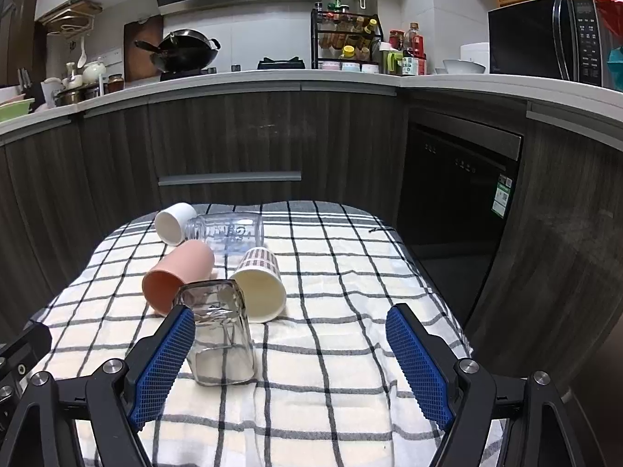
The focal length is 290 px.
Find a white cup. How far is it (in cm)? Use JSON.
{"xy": [173, 222], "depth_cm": 47.6}
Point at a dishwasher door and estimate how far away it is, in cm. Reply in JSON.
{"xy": [456, 201], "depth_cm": 67.2}
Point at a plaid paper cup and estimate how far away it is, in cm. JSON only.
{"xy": [260, 283], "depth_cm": 31.6}
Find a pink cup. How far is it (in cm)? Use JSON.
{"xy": [175, 277], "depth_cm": 30.8}
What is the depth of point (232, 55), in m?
1.35
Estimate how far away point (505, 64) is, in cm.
54.2
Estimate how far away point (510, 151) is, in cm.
43.0
